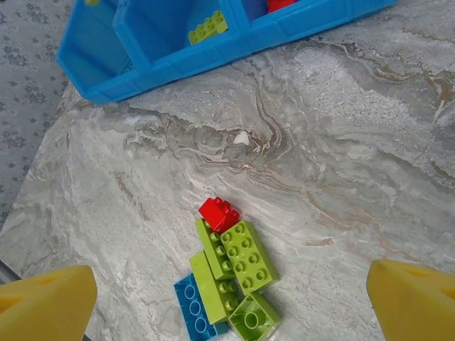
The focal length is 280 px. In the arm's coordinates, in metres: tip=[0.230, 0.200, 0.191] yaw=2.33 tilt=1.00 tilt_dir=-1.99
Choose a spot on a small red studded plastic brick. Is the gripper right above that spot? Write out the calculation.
Small red studded plastic brick: at (217, 212)
Going straight down, the gripper lands at: (341, 289)
Offset right in the image ≈ -0.101 m
Offset up in the image ≈ 0.075 m
Image right, in the arm's axes = (cos(yaw), sin(yaw)) = (cos(2.33), sin(2.33)) = (-0.688, 0.725)
Image up, in the arm's axes = (-sin(yaw), cos(yaw)) = (-0.725, -0.688)
Move = offset right × image right + offset up × image up = -0.101 × (-0.688, 0.725) + 0.075 × (-0.725, -0.688) = (0.015, -0.125) m
New position = tip + move = (0.230, 0.200) + (0.015, -0.125) = (0.245, 0.075) m
Length of the move = √(0.015² + (-0.125)²) = 0.126 m
Lined up (within 0.02 m)? 0.126 ≥ 0.02, so no
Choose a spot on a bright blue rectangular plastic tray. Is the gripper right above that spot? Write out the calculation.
Bright blue rectangular plastic tray: at (131, 57)
Going straight down, the gripper lands at: (341, 289)
Offset right in the image ≈ -0.201 m
Offset up in the image ≈ 0.298 m
Image right, in the arm's axes = (cos(yaw), sin(yaw)) = (cos(2.33), sin(2.33)) = (-0.688, 0.725)
Image up, in the arm's axes = (-sin(yaw), cos(yaw)) = (-0.725, -0.688)
Move = offset right × image right + offset up × image up = -0.201 × (-0.688, 0.725) + 0.298 × (-0.725, -0.688) = (-0.078, -0.351) m
New position = tip + move = (0.230, 0.200) + (-0.078, -0.351) = (0.152, -0.151) m
Length of the move = √((-0.078)² + (-0.351)²) = 0.360 m
Lined up (within 0.02 m)? 0.360 ≥ 0.02, so no
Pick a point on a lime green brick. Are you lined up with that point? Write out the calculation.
Lime green brick: at (254, 270)
Going straight down, the gripper lands at: (341, 289)
Offset right in the image ≈ -0.068 m
Offset up in the image ≈ 0.018 m
Image right, in the arm's axes = (cos(yaw), sin(yaw)) = (cos(2.33), sin(2.33)) = (-0.688, 0.725)
Image up, in the arm's axes = (-sin(yaw), cos(yaw)) = (-0.725, -0.688)
Move = offset right × image right + offset up × image up = -0.068 × (-0.688, 0.725) + 0.018 × (-0.725, -0.688) = (0.034, -0.062) m
New position = tip + move = (0.230, 0.200) + (0.034, -0.062) = (0.264, 0.138) m
Length of the move = √(0.034² + (-0.062)²) = 0.071 m
Lined up (within 0.02 m)? 0.071 ≥ 0.02, so no
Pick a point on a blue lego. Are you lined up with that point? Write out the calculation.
Blue lego: at (200, 329)
Going straight down, the gripper lands at: (341, 289)
Offset right in the image ≈ -0.129 m
Offset up in the image ≈ -0.031 m
Image right, in the arm's axes = (cos(yaw), sin(yaw)) = (cos(2.33), sin(2.33)) = (-0.688, 0.725)
Image up, in the arm's axes = (-sin(yaw), cos(yaw)) = (-0.725, -0.688)
Move = offset right × image right + offset up × image up = -0.129 × (-0.688, 0.725) + (-0.031) × (-0.725, -0.688) = (0.111, -0.072) m
New position = tip + move = (0.230, 0.200) + (0.111, -0.072) = (0.341, 0.128) m
Length of the move = √(0.111² + (-0.072)²) = 0.132 m
Lined up (within 0.02 m)? 0.132 ≥ 0.02, so no
